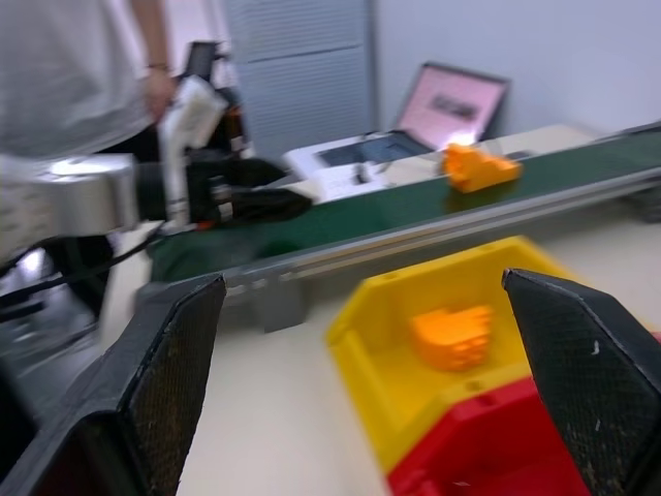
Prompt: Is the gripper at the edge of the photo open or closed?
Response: Open

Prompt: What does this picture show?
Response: Between two dark gripper fingers, a table holds a yellow bin and a red bin, with an orange piece in the yellow one, while behind them are a green conveyor belt carrying another orange piece, a robot arm, an open laptop and a standing person.

Prompt: Give the depth of the point at (452,380) relative to the camera.
Response: 30.3 cm

Prompt: depth of the person at pixel (82,63) relative to the point at (302,364), how much more
Response: 49.1 cm

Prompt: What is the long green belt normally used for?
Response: Moving items along

